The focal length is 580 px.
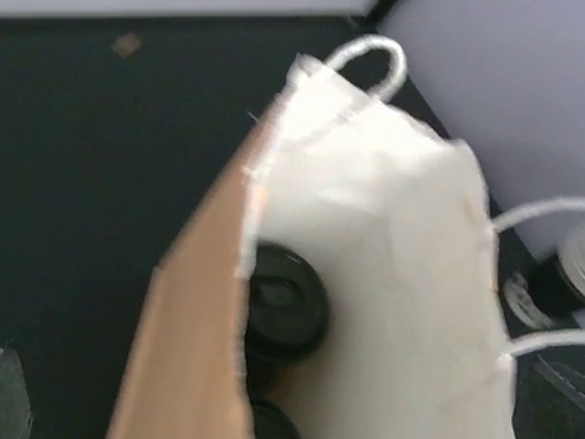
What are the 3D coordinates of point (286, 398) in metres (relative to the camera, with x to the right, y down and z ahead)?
(-0.005, 0.137, 0.452)

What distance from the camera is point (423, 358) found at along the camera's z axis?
0.328 m

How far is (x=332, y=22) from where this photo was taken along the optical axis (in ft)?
2.773

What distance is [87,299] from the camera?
464 millimetres

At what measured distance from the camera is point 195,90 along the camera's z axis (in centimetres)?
63.9

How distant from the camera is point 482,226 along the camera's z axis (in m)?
0.321

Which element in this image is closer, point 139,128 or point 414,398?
point 414,398

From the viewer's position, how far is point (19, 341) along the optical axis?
42.4 cm

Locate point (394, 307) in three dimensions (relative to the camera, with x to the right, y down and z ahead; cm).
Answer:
(6.3, 5.4, 36.7)

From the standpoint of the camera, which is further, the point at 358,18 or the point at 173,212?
the point at 358,18

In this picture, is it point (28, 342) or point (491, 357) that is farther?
point (28, 342)

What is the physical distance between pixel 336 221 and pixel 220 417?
20.6 cm

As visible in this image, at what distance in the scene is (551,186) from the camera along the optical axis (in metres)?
0.794

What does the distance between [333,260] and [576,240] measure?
1.123 feet

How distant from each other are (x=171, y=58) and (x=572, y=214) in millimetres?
558

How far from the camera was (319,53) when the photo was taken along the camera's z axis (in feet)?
2.594

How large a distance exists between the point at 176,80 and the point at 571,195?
1.755ft

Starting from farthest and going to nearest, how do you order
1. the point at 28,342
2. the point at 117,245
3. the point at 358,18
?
the point at 358,18 > the point at 117,245 > the point at 28,342

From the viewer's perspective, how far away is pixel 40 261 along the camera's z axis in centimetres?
45.9

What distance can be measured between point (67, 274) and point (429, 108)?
0.583 m

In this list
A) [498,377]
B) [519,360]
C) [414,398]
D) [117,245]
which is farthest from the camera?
[519,360]

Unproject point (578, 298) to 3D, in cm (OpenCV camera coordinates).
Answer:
(31.0, 8.5, 64.0)

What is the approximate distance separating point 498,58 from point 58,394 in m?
0.700
